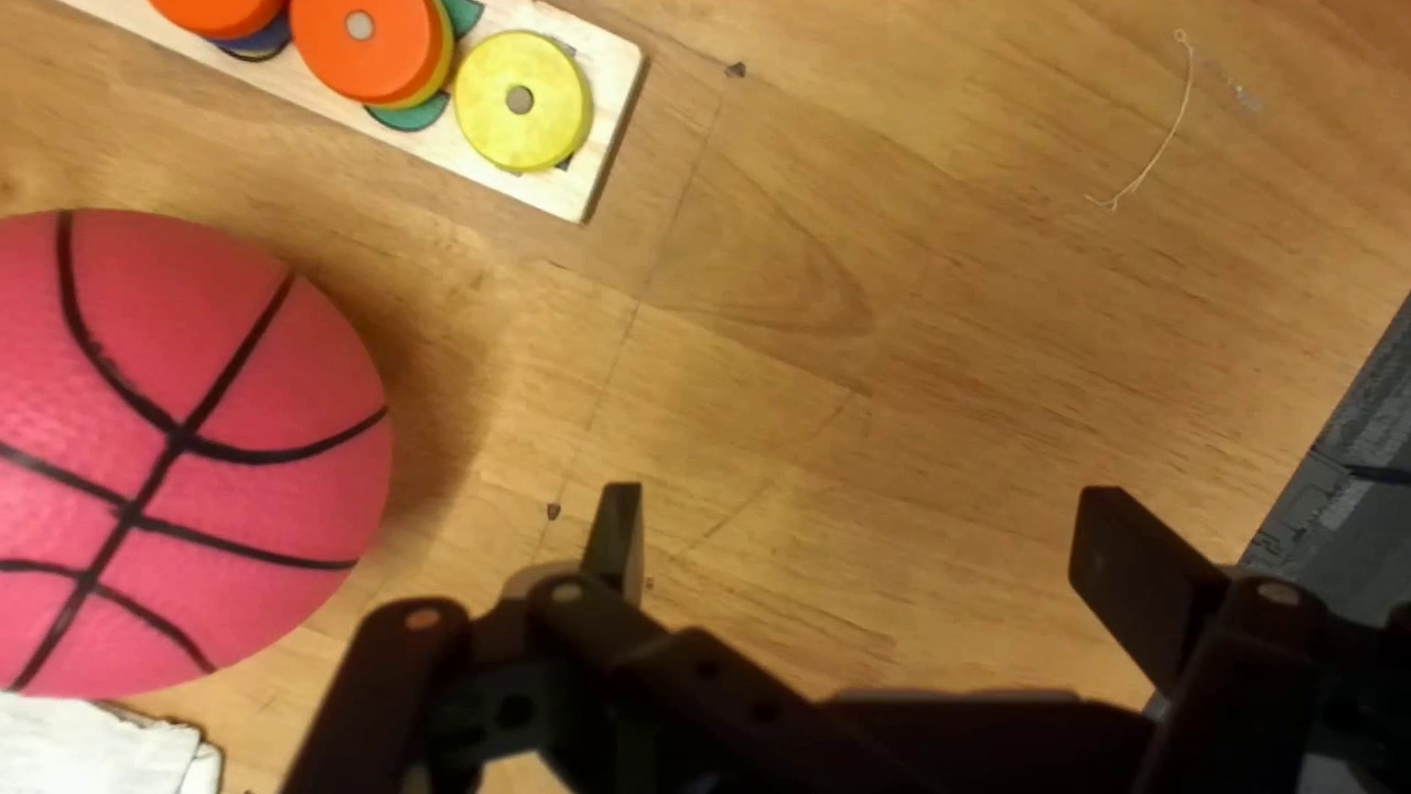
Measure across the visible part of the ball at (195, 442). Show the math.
Real size: about 10.5 cm
Opposite edges: (195, 223), (195, 678)
Size in the image = 678 - 223 = 455 px
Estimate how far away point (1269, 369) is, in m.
0.268
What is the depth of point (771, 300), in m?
0.257
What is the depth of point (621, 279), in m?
0.254
